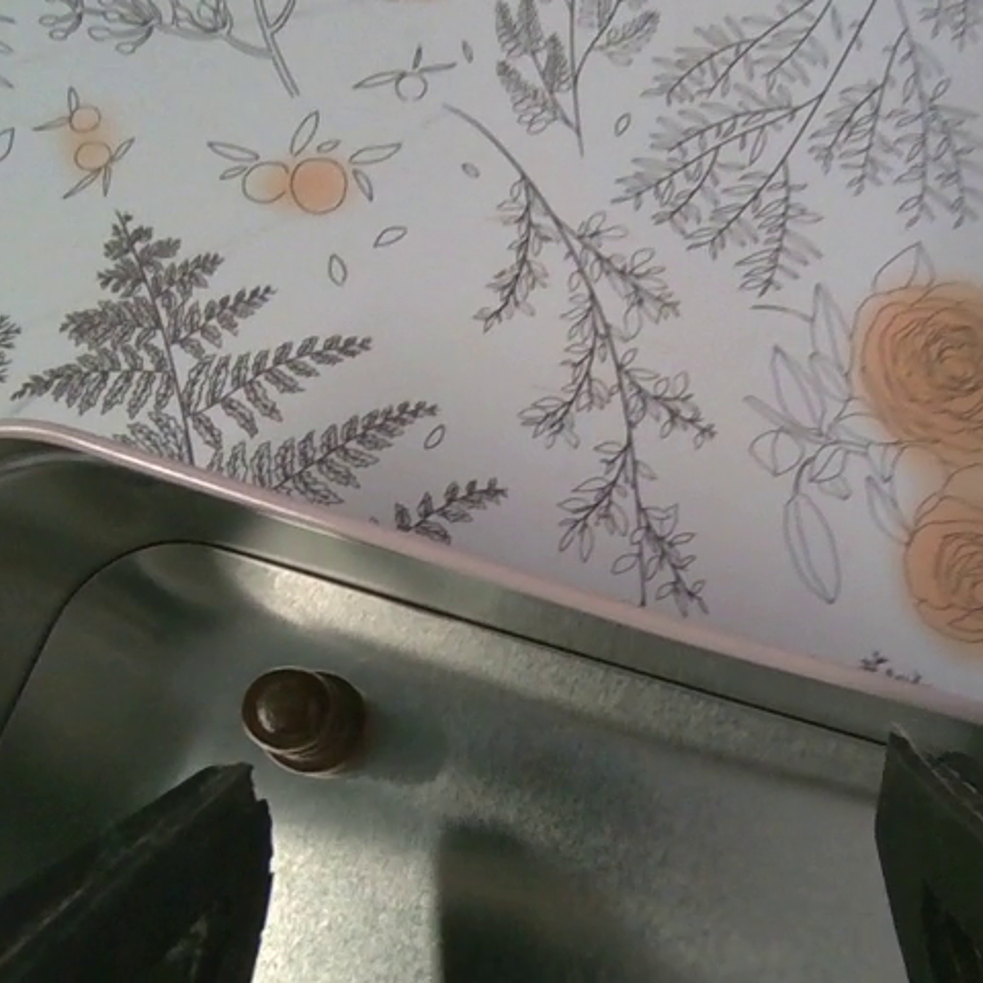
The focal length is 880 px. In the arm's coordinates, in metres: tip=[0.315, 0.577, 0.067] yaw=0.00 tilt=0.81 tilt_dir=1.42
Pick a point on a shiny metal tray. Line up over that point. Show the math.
Shiny metal tray: at (599, 807)
Going straight down, the gripper lands at: (551, 816)
Gap right in the picture ≈ 0.008 m
Gap up in the picture ≈ 0.001 m
Picture right, in the arm's axes = (cos(yaw), sin(yaw)) = (cos(0.00), sin(0.00)) = (1.000, 0.000)
Picture up, in the arm's axes = (-sin(yaw), cos(yaw)) = (0.000, 1.000)
Move = gap right × picture right + gap up × picture up = 0.008 × (1.000, 0.000) + 0.001 × (0.000, 1.000) = (0.008, 0.001) m
Goal = tip + move = (0.315, 0.577) + (0.008, 0.001) = (0.323, 0.578) m
Distance to move = √(0.008² + 0.001²) = 0.008 m
Lined up before the move (within 0.02 m)? 0.008 < 0.02, so yes
